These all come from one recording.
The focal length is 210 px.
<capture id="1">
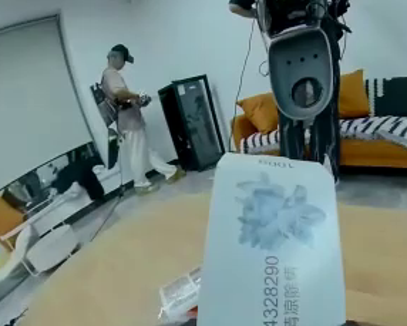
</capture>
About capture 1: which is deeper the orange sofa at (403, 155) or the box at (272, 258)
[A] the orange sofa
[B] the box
A
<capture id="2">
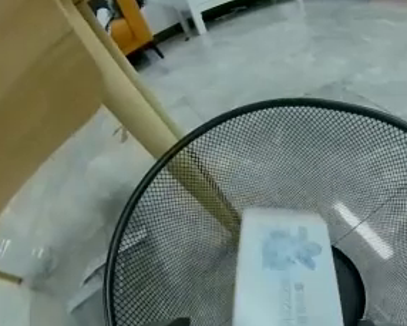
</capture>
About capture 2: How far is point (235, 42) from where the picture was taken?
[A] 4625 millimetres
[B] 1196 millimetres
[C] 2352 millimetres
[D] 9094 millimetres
B
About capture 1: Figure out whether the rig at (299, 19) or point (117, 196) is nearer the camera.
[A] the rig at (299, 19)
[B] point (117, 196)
A
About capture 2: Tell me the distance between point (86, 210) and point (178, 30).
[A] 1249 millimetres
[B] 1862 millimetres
B
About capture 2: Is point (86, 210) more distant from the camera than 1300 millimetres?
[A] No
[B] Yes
A
